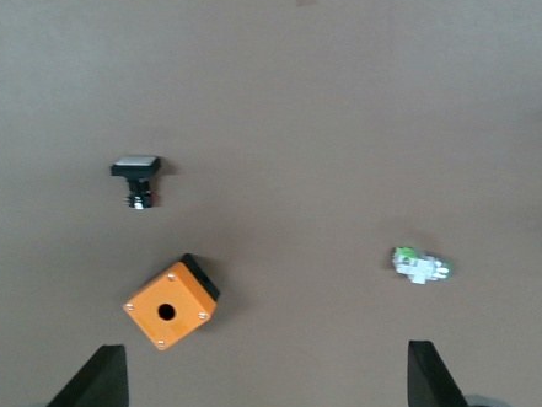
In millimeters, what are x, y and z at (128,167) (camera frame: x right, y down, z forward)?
(-163, -42, 556)

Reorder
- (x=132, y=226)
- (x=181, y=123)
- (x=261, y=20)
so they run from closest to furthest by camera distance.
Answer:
(x=261, y=20) → (x=181, y=123) → (x=132, y=226)

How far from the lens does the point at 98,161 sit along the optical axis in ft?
1.94

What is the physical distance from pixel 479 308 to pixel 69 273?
0.53 meters

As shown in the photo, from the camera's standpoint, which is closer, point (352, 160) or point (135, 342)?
point (352, 160)

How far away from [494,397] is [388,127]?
1.276 ft

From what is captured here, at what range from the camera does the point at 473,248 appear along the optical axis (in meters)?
0.57

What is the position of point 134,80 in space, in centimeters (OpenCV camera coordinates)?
(-16.0, -14.5, 56.2)

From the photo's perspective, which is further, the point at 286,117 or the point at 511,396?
the point at 511,396

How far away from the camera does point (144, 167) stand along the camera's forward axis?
555mm

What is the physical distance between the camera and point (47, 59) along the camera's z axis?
1.854 feet

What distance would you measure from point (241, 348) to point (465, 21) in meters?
0.49

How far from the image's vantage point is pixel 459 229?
0.57 metres

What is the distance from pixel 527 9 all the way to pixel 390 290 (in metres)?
0.37

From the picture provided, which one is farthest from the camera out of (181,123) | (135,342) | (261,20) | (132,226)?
(135,342)

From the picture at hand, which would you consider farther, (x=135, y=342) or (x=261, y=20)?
(x=135, y=342)

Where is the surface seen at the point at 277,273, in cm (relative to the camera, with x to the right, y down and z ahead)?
(0.9, 8.8, 60.9)

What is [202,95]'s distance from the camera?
558mm

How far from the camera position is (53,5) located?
54.8 cm

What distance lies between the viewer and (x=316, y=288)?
609 mm

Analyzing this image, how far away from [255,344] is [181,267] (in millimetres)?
152

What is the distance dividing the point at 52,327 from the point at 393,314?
1.479 ft

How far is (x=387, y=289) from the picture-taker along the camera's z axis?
60.0 centimetres
